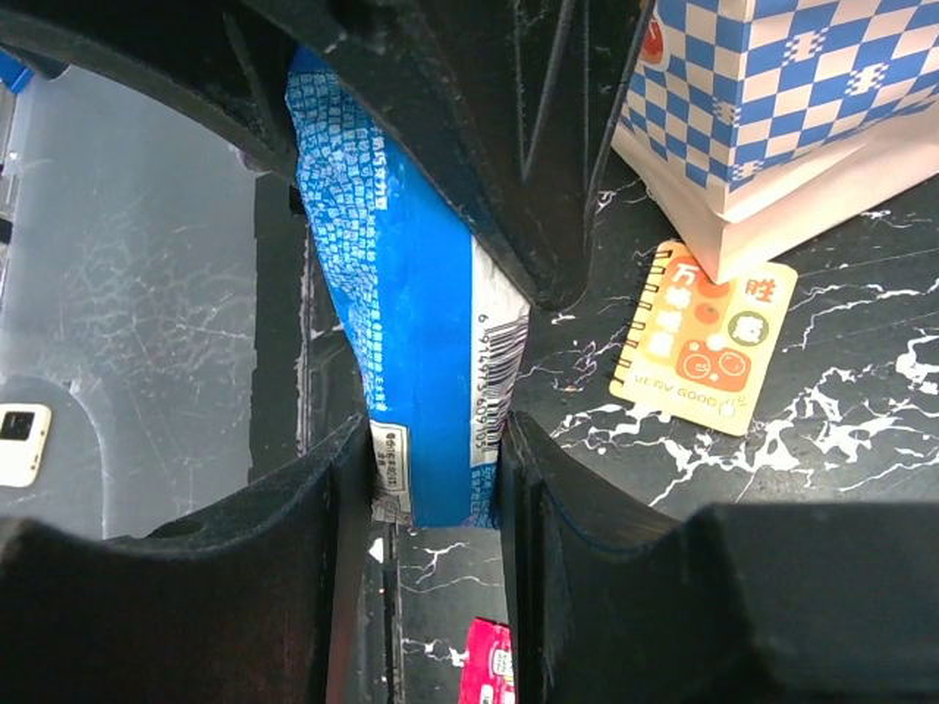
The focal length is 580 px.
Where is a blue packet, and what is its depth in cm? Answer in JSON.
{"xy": [435, 321], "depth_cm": 11.3}
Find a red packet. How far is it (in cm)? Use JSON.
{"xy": [487, 682], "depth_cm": 34.2}
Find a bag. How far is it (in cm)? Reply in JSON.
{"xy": [778, 118], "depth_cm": 21.2}
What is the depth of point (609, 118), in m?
0.104
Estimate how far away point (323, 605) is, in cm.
8.6
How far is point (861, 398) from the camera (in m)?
0.310
